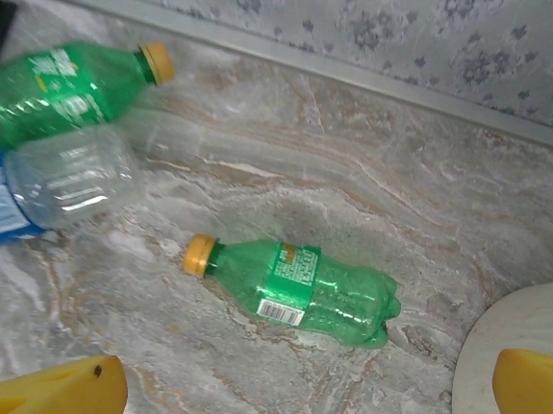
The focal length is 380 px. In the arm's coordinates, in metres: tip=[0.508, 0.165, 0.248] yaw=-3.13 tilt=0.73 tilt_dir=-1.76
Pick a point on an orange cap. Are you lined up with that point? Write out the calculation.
Orange cap: pixel (199, 255)
Spot straight below the gripper: (262, 344)
Gap right in the picture ~ -0.047 m
Gap up in the picture ~ 0.064 m
Picture right, in the arm's axes = (cos(yaw), sin(yaw)) = (cos(-3.13), sin(-3.13)) = (-1.000, -0.012)
Picture up, in the arm's axes = (-sin(yaw), cos(yaw)) = (0.012, -1.000)
Move = gap right * picture right + gap up * picture up = -0.047 * (-1.000, -0.012) + 0.064 * (0.012, -1.000) = (0.048, -0.063) m
Target = tip + move = (0.508, 0.165) + (0.048, -0.063) = (0.556, 0.102) m
Length of the move = sqrt(0.048**2 + (-0.063)**2) = 0.079 m
Lined up (within 0.02 m)? 0.079 >= 0.02, so no
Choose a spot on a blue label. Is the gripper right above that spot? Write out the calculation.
Blue label: pixel (12, 207)
Spot straight below the gripper: (262, 344)
Gap right in the picture ~ -0.166 m
Gap up in the picture ~ 0.089 m
Picture right, in the arm's axes = (cos(yaw), sin(yaw)) = (cos(-3.13), sin(-3.13)) = (-1.000, -0.012)
Picture up, in the arm's axes = (-sin(yaw), cos(yaw)) = (0.012, -1.000)
Move = gap right * picture right + gap up * picture up = -0.166 * (-1.000, -0.012) + 0.089 * (0.012, -1.000) = (0.167, -0.087) m
Target = tip + move = (0.508, 0.165) + (0.167, -0.087) = (0.675, 0.078) m
Length of the move = sqrt(0.167**2 + (-0.087)**2) = 0.188 m
Lined up (within 0.02 m)? 0.188 >= 0.02, so no
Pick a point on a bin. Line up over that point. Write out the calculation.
Bin: pixel (499, 334)
Spot straight below the gripper: (262, 344)
Gap right in the picture ~ 0.184 m
Gap up in the picture ~ 0.004 m
Picture right, in the arm's axes = (cos(yaw), sin(yaw)) = (cos(-3.13), sin(-3.13)) = (-1.000, -0.012)
Picture up, in the arm's axes = (-sin(yaw), cos(yaw)) = (0.012, -1.000)
Move = gap right * picture right + gap up * picture up = 0.184 * (-1.000, -0.012) + 0.004 * (0.012, -1.000) = (-0.184, -0.006) m
Target = tip + move = (0.508, 0.165) + (-0.184, -0.006) = (0.324, 0.159) m
Length of the move = sqrt((-0.184)**2 + (-0.006)**2) = 0.184 m
Lined up before moving (within 0.02 m)? 0.184 >= 0.02, so no
